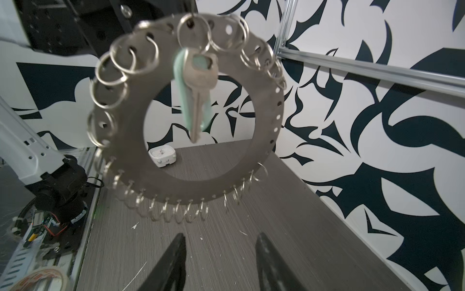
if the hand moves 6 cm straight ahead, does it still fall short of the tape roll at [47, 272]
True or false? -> true
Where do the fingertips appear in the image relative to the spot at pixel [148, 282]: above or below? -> above
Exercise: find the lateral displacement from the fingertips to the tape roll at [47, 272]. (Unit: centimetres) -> left by 33.9 cm
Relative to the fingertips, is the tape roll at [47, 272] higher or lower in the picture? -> lower
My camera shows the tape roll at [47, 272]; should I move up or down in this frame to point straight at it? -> down
